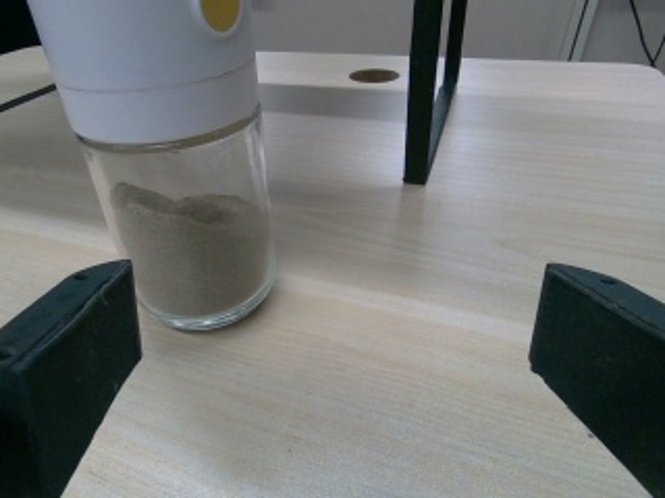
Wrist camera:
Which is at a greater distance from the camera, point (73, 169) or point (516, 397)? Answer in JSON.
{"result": "point (73, 169)"}
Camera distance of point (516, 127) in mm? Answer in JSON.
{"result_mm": 435}
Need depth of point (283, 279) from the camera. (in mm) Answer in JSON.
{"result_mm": 255}
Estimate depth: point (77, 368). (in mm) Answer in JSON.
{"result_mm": 67}
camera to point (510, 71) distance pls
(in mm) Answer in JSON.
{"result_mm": 585}
